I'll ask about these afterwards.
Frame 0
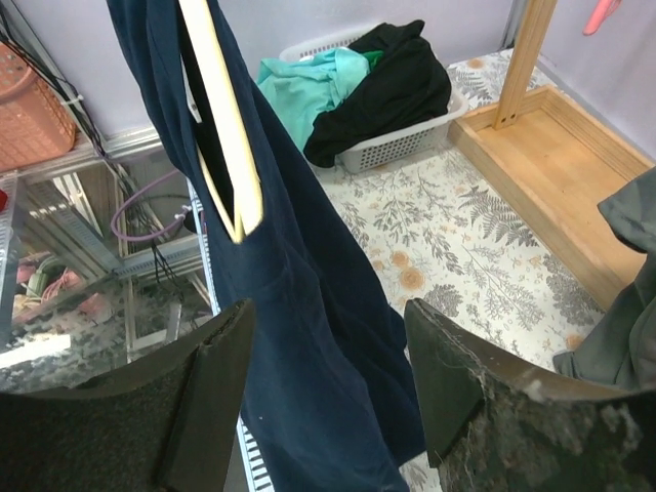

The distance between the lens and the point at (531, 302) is 608 mm.
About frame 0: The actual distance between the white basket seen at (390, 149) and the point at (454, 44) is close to 447 mm.
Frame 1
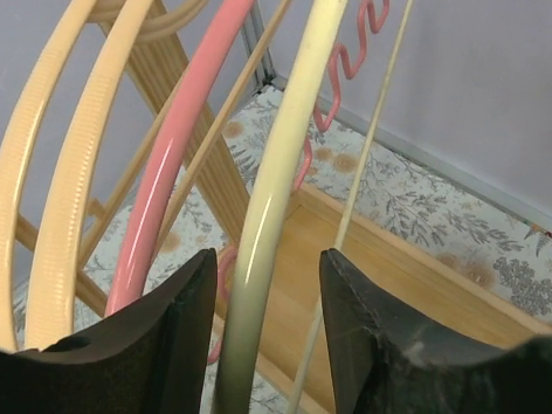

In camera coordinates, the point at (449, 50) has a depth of 563 mm.
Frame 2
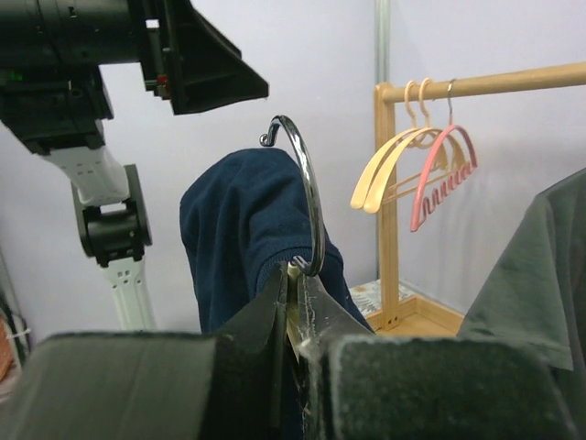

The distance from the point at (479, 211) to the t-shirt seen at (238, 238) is 835 mm.
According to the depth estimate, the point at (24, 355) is 787 mm from the camera.
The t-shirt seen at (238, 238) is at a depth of 186 mm.
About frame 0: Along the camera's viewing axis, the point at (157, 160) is 848 mm out.
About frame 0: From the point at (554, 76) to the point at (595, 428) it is 1086 mm.
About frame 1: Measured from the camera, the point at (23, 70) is 586 mm away.
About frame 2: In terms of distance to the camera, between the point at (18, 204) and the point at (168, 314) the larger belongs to the point at (168, 314).
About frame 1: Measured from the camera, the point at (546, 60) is 482 mm away.
